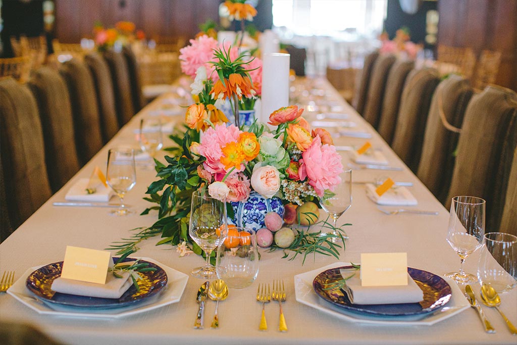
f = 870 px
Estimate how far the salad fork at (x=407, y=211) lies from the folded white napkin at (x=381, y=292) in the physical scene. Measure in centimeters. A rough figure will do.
71
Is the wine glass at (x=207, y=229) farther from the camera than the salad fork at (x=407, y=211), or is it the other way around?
salad fork
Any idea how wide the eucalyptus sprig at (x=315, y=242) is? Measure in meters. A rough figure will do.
0.08
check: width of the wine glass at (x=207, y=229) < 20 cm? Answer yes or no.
Yes
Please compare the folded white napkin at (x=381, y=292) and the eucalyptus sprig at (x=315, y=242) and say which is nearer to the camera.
folded white napkin
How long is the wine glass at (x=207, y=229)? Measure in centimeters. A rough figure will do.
19
